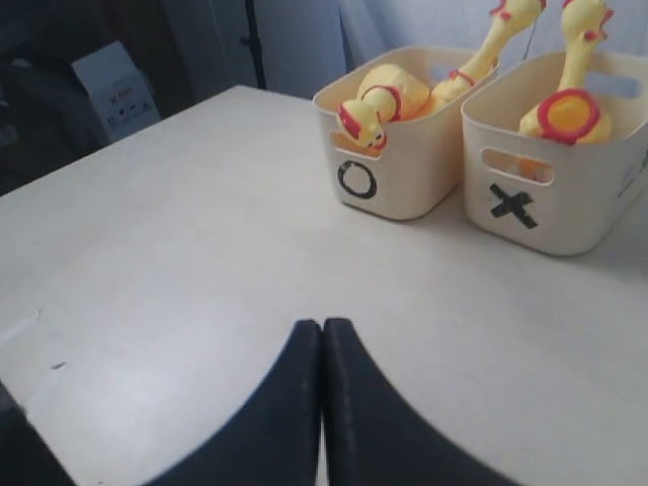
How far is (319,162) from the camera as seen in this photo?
829 mm

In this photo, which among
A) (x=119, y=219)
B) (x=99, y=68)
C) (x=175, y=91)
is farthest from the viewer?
(x=175, y=91)

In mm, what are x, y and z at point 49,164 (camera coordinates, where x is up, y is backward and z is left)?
(228, -2004, 1088)

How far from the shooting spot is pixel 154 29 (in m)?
2.147

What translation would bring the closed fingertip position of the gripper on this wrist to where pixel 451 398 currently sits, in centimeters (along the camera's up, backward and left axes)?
(-12.3, -32.1, -11.3)

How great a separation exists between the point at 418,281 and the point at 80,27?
1.903 meters

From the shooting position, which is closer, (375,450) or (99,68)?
(375,450)

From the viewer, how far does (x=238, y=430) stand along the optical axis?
7.2 cm

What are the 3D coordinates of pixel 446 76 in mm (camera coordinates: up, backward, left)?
(218, -750, -185)

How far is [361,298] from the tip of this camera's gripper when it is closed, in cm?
44.2

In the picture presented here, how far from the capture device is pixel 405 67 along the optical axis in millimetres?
772

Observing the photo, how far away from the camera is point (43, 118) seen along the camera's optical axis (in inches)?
76.61

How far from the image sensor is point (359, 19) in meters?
1.130

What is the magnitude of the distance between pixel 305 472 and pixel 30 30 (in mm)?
2181

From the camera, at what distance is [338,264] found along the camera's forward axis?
0.608 meters

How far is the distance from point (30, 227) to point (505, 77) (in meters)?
0.732

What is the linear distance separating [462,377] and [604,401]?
114 mm

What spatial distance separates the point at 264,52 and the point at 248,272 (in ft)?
3.575

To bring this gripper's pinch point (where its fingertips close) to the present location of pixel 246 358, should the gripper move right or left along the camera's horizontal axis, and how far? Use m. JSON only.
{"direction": "left", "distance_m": 0.077}

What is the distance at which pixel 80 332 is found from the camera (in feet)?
1.901

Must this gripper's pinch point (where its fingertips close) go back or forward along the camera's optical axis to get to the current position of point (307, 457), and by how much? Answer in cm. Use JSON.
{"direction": "back", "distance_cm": 5.6}

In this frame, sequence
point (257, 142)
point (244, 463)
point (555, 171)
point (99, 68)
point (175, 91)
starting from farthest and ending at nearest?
point (175, 91) > point (99, 68) > point (257, 142) > point (555, 171) > point (244, 463)

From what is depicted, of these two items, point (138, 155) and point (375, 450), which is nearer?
point (375, 450)

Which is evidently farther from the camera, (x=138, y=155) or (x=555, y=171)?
(x=138, y=155)

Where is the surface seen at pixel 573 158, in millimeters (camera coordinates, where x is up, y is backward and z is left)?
(59, -471, -235)

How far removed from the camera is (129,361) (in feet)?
1.741

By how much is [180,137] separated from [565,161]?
74.7 cm
